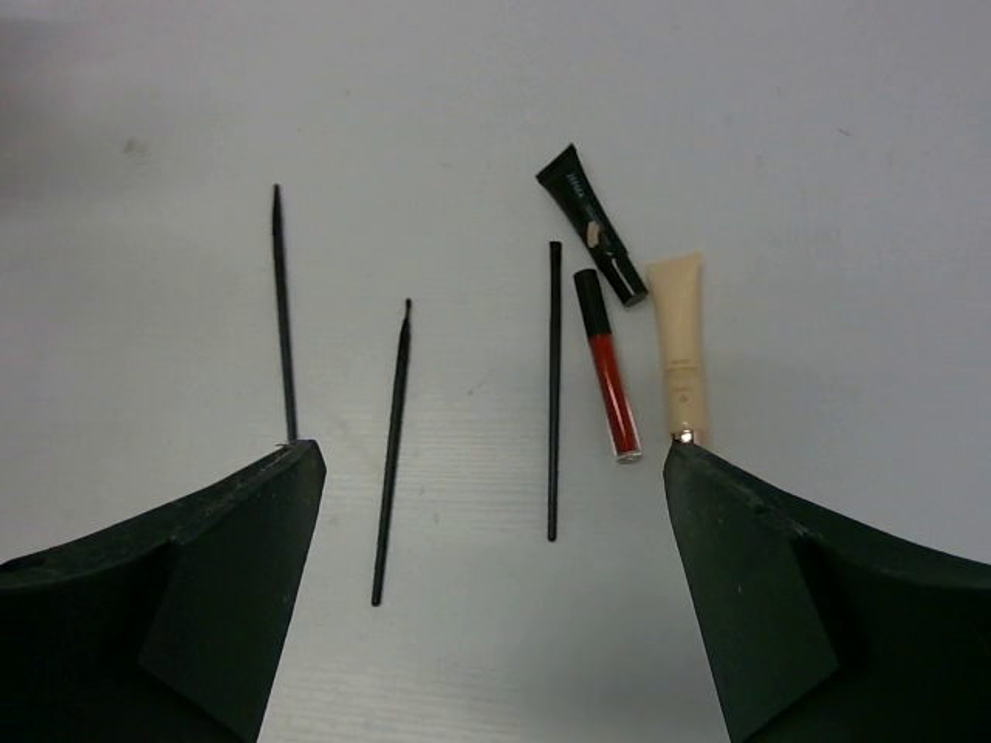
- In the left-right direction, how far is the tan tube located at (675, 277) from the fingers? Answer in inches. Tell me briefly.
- Around 3.9 inches right.
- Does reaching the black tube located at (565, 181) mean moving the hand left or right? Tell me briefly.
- Right, as far as I can tell.
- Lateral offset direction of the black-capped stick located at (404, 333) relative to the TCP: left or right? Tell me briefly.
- Left.
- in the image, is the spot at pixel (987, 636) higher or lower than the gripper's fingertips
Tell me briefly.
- In the image, the spot at pixel (987, 636) appears lower than the gripper's fingertips.
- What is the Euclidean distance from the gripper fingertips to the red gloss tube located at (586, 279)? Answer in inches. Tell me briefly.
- Estimated at 7.8 inches.
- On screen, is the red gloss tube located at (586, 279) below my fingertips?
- No.
